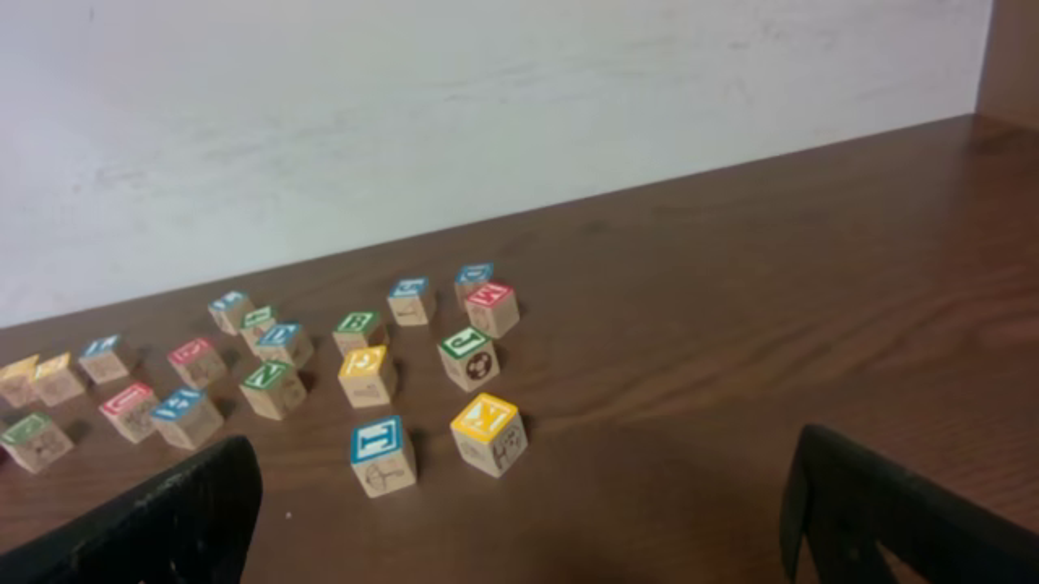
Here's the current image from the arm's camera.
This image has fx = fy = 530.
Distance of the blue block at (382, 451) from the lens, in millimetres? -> 294 millimetres
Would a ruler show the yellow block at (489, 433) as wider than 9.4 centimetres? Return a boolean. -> false
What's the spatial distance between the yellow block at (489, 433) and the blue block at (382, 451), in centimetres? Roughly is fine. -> 6 centimetres
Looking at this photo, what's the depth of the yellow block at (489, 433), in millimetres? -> 290 millimetres
